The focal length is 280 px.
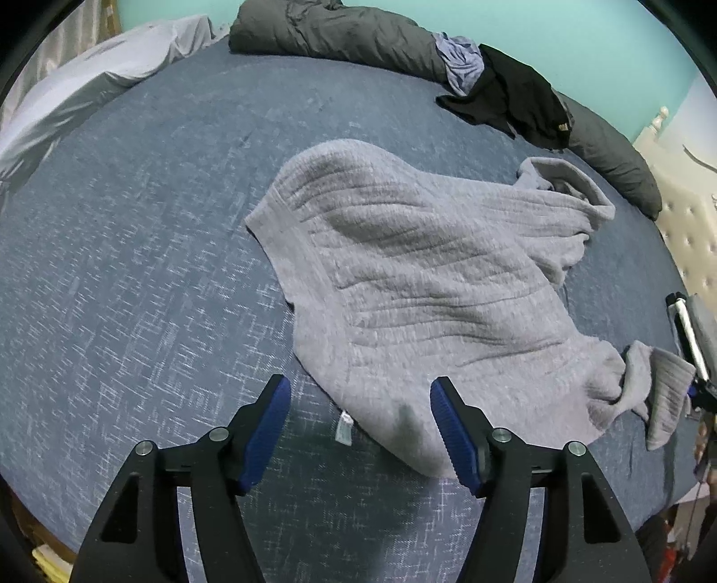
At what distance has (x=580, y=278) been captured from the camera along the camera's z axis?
0.334 m

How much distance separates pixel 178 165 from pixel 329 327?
0.898ft

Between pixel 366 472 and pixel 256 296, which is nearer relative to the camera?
pixel 366 472

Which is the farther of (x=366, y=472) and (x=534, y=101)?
(x=534, y=101)

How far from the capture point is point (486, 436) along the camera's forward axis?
75 millimetres

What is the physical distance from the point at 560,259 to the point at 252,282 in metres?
0.348

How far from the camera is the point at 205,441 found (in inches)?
2.73

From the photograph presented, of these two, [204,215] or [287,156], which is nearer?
[204,215]

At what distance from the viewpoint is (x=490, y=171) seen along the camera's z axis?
392 mm

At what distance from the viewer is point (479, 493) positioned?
2.40 inches

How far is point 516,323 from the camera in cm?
20.5

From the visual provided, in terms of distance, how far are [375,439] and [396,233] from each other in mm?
158

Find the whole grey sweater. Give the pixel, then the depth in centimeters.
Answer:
(417, 278), 21.4 centimeters

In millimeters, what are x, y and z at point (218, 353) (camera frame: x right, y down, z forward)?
(-98, 35, 176)

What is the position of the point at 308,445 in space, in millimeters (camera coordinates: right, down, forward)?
(-33, 96, 169)

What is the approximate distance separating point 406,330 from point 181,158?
0.332 metres

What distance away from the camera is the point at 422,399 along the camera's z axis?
19.3cm

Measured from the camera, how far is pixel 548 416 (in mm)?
197

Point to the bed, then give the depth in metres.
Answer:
[135, 269], 0.185 metres
